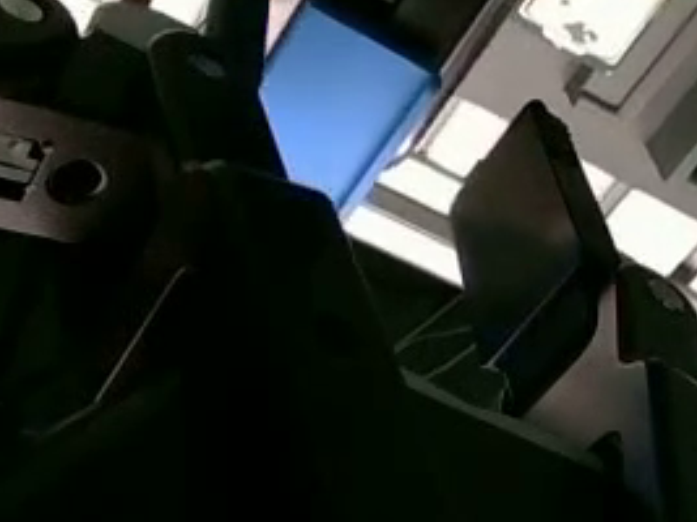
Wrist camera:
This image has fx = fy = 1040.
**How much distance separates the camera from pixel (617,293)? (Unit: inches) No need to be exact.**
5 inches

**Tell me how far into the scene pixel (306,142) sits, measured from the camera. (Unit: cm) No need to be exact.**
14 centimeters

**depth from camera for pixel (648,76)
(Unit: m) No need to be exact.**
0.29 meters

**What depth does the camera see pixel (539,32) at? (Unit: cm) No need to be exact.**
28 centimeters

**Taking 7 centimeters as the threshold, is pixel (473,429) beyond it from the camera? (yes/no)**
yes

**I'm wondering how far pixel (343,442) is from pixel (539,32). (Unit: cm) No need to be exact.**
22 centimeters

